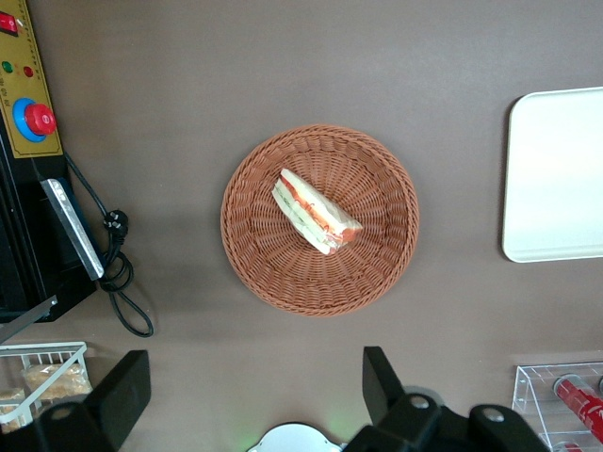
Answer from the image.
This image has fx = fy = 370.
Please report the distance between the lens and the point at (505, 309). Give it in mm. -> approximately 631 millimeters
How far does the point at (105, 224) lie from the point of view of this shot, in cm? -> approximately 58 centimeters
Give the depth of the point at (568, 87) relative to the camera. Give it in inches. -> approximately 21 inches
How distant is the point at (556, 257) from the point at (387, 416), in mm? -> approximately 641 millimeters
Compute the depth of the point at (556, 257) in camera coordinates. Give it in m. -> approximately 0.60 meters
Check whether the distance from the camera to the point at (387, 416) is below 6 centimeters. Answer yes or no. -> no
